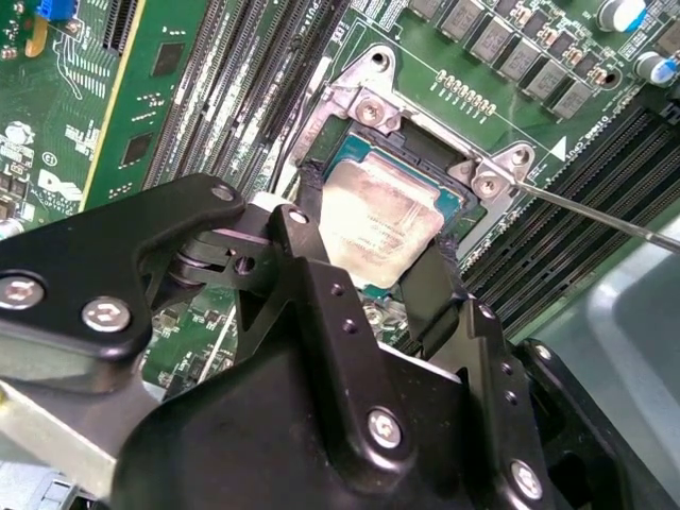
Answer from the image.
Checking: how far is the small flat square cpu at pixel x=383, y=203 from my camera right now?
around 13.9 centimeters

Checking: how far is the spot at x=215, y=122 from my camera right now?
around 13.6 centimeters

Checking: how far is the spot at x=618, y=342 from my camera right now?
around 15.1 centimeters

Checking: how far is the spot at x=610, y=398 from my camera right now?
around 14.3 centimeters

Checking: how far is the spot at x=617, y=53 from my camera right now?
around 12.1 centimeters

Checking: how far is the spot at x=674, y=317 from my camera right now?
around 13.9 centimeters

